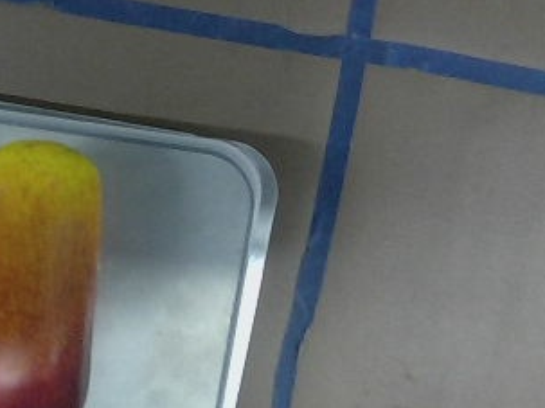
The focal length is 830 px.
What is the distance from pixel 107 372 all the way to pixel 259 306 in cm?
7.5

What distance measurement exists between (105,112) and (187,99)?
1.42 inches

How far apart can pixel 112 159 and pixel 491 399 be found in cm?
20.5

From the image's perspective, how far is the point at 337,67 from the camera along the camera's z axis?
362mm

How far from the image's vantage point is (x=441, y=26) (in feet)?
1.199

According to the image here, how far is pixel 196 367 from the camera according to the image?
1.133ft

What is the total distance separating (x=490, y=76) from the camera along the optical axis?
369 millimetres

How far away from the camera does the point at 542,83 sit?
371 mm

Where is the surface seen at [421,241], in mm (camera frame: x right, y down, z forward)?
(66, 17, 376)

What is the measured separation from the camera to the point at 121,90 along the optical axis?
1.161ft

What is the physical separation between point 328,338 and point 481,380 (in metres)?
0.073

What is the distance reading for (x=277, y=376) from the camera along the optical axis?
1.235 ft

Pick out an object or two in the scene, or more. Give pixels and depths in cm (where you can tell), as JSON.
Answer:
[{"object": "mango", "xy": [0, 317]}, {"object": "scale", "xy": [180, 337], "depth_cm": 34.3}]

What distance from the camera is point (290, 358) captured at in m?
0.376

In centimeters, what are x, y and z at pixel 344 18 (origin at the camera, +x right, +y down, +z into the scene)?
(3.0, -7.9, 36.0)
